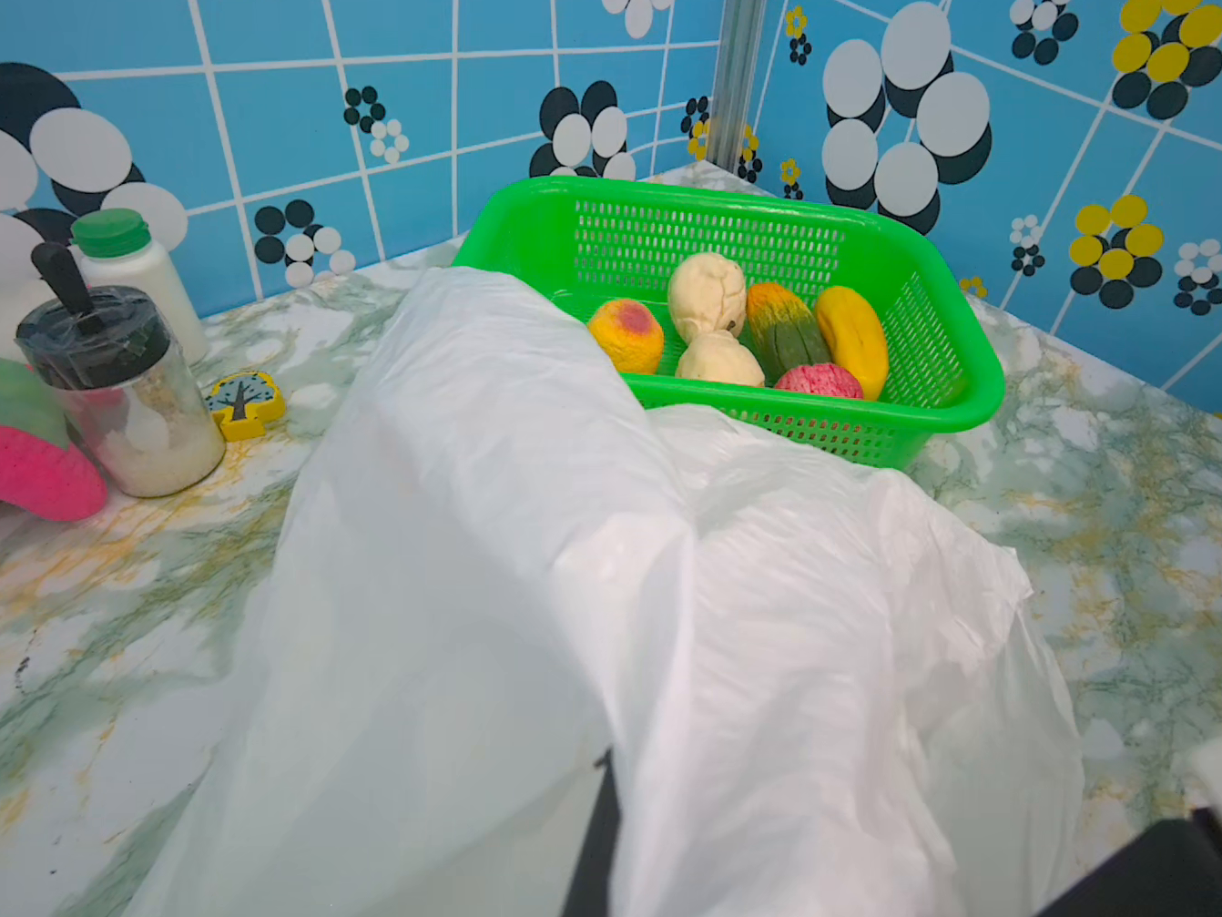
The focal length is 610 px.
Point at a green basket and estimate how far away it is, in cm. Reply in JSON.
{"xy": [593, 239], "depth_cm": 56.6}
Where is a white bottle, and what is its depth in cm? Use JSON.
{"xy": [119, 253], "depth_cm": 41.5}
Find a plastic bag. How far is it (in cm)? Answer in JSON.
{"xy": [562, 576], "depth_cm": 8.7}
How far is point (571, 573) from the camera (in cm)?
8.7
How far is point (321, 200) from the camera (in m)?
0.583
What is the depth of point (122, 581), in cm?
35.5
